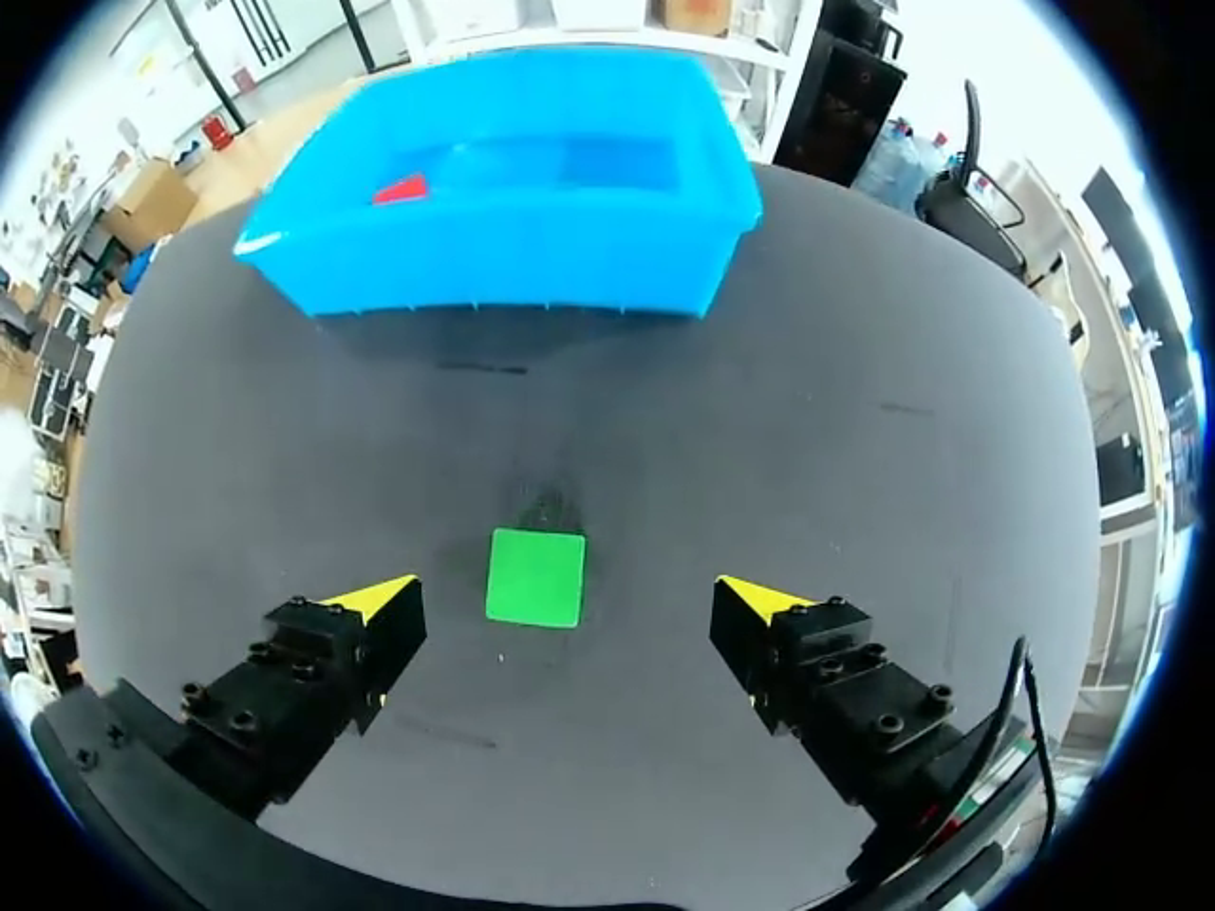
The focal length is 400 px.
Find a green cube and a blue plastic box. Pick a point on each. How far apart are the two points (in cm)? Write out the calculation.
Green cube: at (534, 589), depth ≈ 11.6 cm
Blue plastic box: at (589, 179), depth ≈ 19.9 cm
Offset across the image ≈ 20.0 cm
Depth offset = 19.9 - 11.6 = 8.3 cm
Total distance = √(offset across the image² + depth offset²) = √(20.0² + 8.3²) = 21.7 cm
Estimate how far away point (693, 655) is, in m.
0.13
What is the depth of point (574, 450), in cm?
15.6
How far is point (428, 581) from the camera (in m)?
0.14
